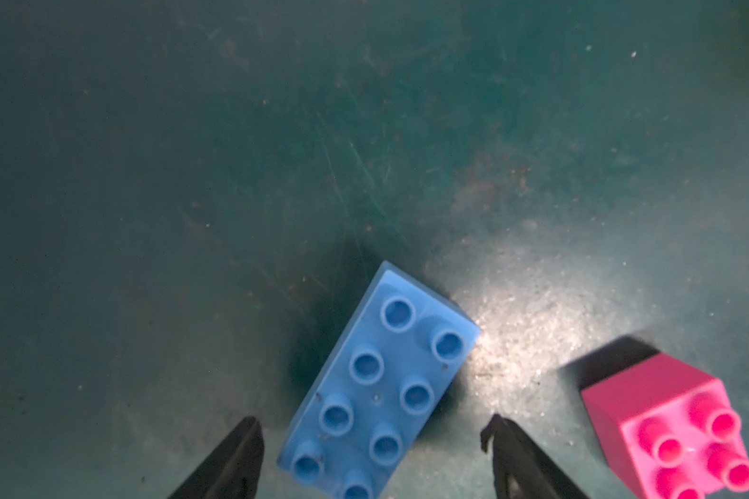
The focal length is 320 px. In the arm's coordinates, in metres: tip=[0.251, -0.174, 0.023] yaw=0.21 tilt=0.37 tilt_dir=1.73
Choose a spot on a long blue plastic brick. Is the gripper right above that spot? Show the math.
Long blue plastic brick: pixel (378, 386)
Going straight down, the gripper lands at: (376, 440)
Gap right in the image: about 0.000 m
Gap up in the image: about 0.019 m
Image right, in the arm's axes = (cos(yaw), sin(yaw)) = (cos(0.21), sin(0.21)) = (0.978, 0.208)
Image up, in the arm's axes = (-sin(yaw), cos(yaw)) = (-0.208, 0.978)
Move = gap right * image right + gap up * image up = 0.000 * (0.978, 0.208) + 0.019 * (-0.208, 0.978) = (-0.004, 0.019) m
Target = tip + move = (0.251, -0.174) + (-0.004, 0.019) = (0.247, -0.155) m
Distance to move = sqrt((-0.004)^2 + 0.019^2) = 0.019 m
Lined up (within 0.02 m)? 0.019 < 0.02, so yes
